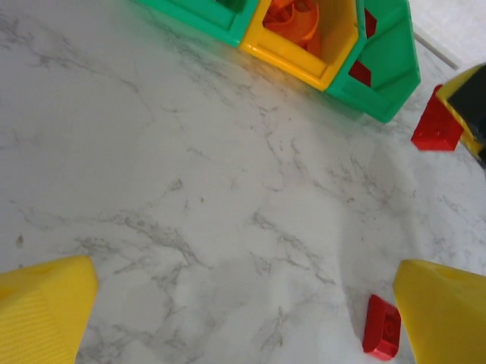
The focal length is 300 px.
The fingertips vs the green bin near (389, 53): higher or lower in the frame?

In the frame, the fingertips appear lower than the green bin near (389, 53).

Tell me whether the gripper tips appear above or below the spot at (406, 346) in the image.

The gripper tips appear above the spot at (406, 346) in the image.

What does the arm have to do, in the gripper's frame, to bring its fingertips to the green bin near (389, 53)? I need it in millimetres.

205 mm right, 23 mm up and 397 mm forward, gripper frame.

